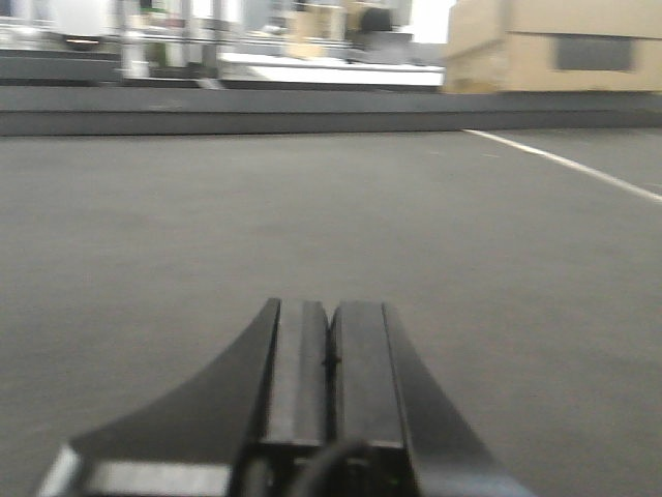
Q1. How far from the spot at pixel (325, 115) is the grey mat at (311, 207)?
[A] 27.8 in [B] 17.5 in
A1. B

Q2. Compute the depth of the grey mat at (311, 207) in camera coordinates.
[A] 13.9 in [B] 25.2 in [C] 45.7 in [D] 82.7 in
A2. B

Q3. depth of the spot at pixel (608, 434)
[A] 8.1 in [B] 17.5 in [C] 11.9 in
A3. C

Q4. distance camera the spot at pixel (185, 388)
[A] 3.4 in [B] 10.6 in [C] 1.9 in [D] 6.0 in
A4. A

